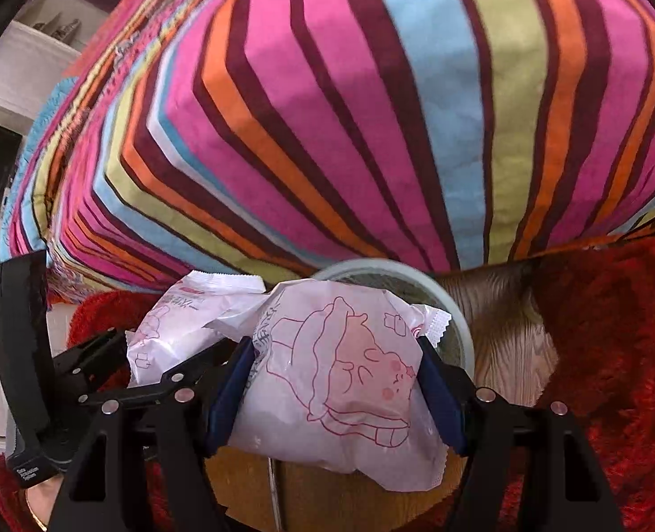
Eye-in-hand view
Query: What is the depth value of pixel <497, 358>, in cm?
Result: Depth: 42.7 cm.
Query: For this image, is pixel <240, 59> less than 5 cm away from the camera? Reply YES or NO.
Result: NO
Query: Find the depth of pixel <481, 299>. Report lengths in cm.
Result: Roughly 46.2 cm from the viewpoint.
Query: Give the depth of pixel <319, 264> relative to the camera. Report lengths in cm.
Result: Somewhere near 32.5 cm.
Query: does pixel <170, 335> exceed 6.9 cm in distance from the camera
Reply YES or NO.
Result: YES
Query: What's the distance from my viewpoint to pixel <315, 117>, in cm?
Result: Depth: 12.4 cm.
